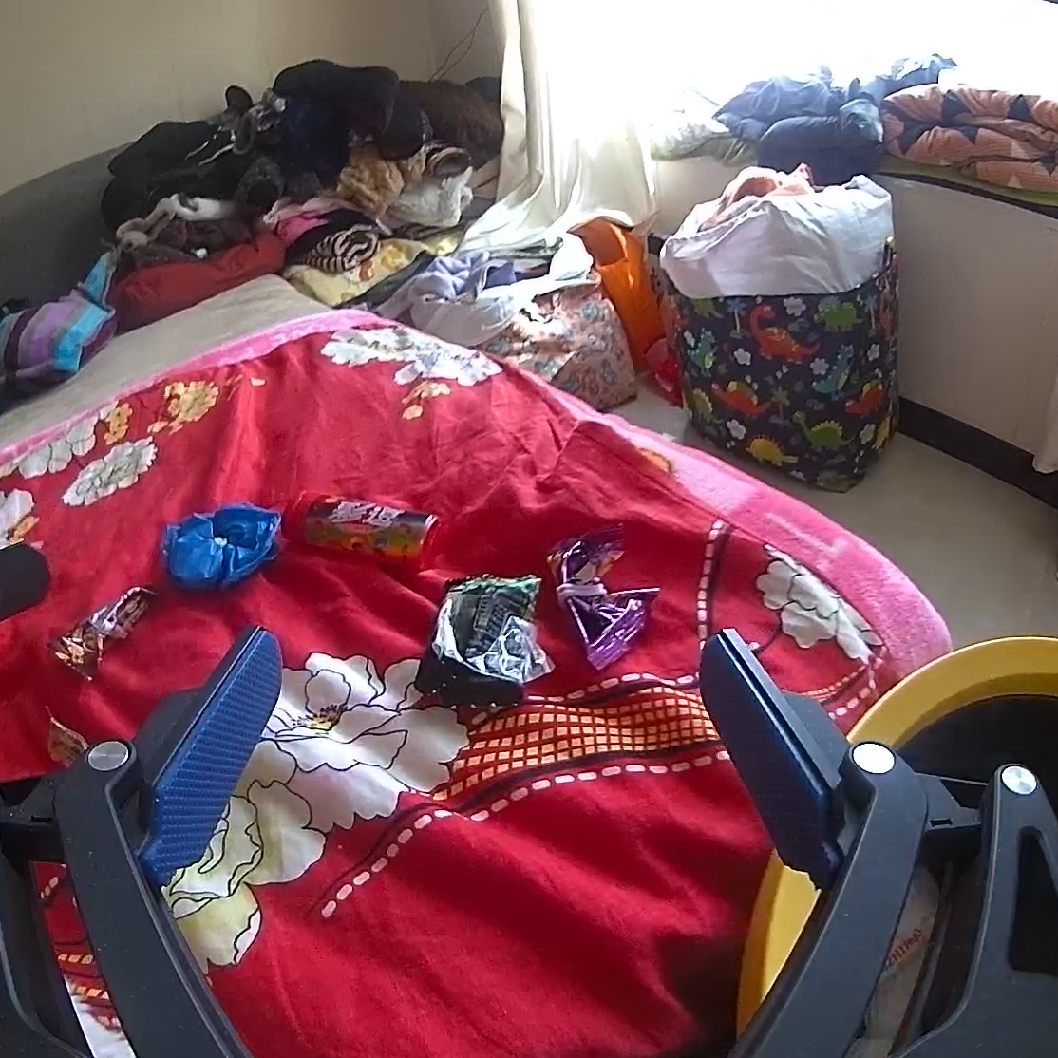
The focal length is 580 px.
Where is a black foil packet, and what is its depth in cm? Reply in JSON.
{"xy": [486, 639], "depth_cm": 25.8}
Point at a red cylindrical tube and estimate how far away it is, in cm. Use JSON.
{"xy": [369, 525], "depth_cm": 33.7}
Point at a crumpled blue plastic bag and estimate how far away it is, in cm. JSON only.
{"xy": [222, 544], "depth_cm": 32.8}
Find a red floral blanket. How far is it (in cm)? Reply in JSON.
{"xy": [496, 818], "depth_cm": 19.8}
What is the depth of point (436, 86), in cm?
178.5
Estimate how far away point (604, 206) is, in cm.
167.1
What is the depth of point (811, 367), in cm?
106.1
